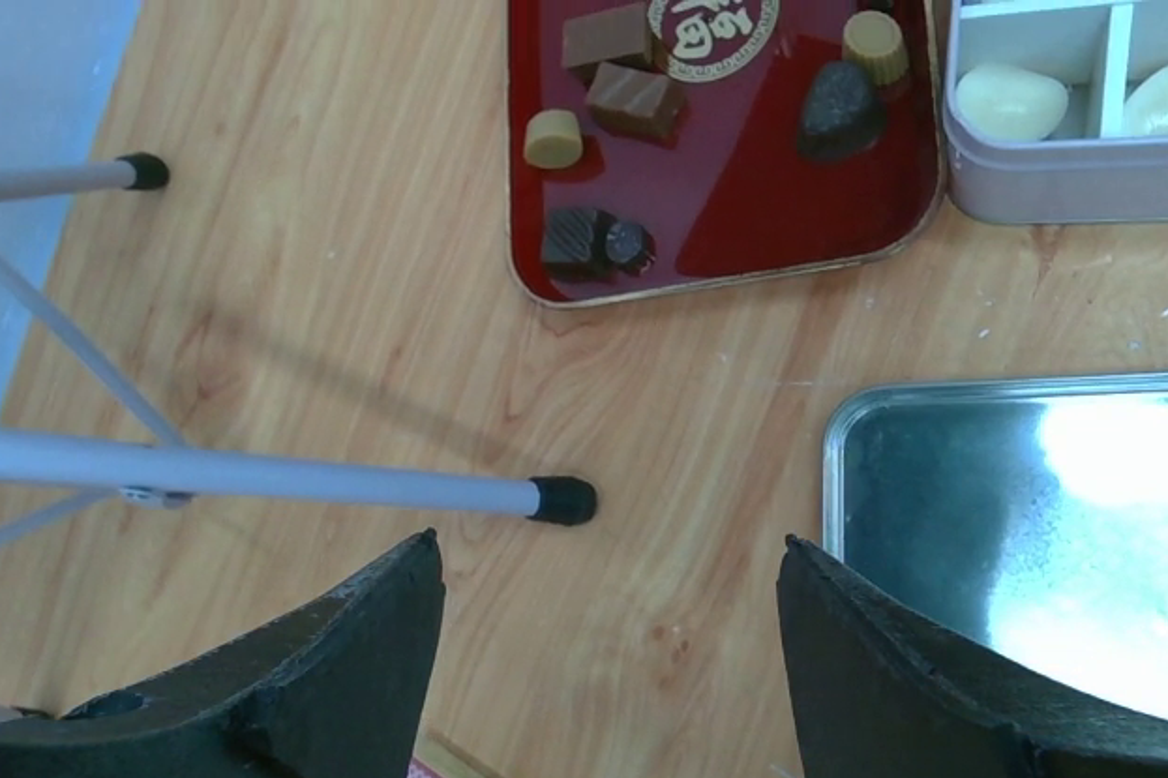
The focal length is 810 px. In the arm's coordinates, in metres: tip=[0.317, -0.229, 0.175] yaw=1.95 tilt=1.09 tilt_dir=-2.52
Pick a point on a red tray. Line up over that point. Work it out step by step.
Red tray: pixel (752, 214)
Where the gripper would land: (791, 565)
Error right in the image ≈ -0.012 m
Error up in the image ≈ 0.134 m
Image right, in the arm's axes = (cos(yaw), sin(yaw)) = (cos(1.95), sin(1.95)) = (-0.370, 0.929)
Image up, in the arm's axes = (-sin(yaw), cos(yaw)) = (-0.929, -0.370)
Move = error right * image right + error up * image up = -0.012 * (-0.370, 0.929) + 0.134 * (-0.929, -0.370) = (-0.120, -0.061) m
New position = tip + move = (0.317, -0.229) + (-0.120, -0.061) = (0.197, -0.290) m
Length of the move = sqrt((-0.120)^2 + (-0.061)^2) = 0.135 m
Lined up before moving (within 0.02 m)? 0.135 >= 0.02, so no
